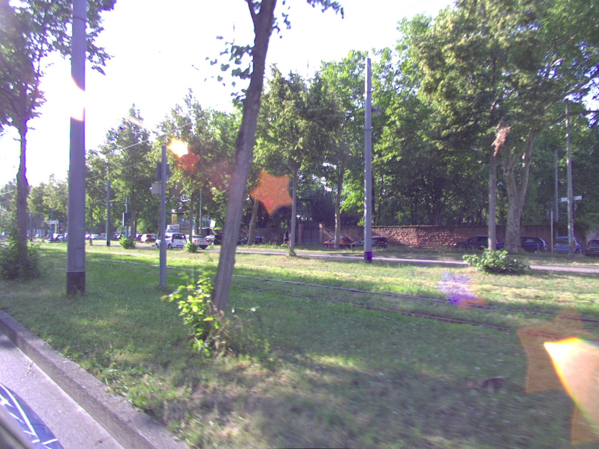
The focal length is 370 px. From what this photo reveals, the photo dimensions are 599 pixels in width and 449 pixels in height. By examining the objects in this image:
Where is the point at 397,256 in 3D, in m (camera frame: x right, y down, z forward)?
(6.51, 2.08, 24.35)

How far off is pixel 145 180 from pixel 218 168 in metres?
9.93

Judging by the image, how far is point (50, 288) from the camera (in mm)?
9882

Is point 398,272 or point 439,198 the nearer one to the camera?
point 398,272

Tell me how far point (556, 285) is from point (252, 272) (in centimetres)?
930

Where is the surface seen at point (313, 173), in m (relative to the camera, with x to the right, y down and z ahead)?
(1.21, -4.22, 31.66)

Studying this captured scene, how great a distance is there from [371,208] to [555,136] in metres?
21.9

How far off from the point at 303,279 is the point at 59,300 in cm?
608

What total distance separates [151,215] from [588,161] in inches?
2566

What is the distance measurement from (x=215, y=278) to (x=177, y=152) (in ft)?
43.2

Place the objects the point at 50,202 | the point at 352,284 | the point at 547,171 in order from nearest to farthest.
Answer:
the point at 352,284, the point at 50,202, the point at 547,171

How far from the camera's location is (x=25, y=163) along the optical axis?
11.1 m

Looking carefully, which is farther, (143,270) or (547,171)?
(547,171)

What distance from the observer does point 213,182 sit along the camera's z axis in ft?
79.0

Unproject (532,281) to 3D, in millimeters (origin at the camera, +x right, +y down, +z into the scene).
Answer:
(6693, 1581, 10455)

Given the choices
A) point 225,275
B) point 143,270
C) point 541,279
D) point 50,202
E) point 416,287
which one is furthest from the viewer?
point 50,202

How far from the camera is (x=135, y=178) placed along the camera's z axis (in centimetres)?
3167

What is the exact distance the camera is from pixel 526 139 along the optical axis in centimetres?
1406

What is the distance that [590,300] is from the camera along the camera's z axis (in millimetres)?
7060

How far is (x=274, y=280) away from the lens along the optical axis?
11276mm

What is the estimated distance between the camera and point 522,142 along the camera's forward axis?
533 inches

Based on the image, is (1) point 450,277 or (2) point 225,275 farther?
(2) point 225,275

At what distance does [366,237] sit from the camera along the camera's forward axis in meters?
15.8
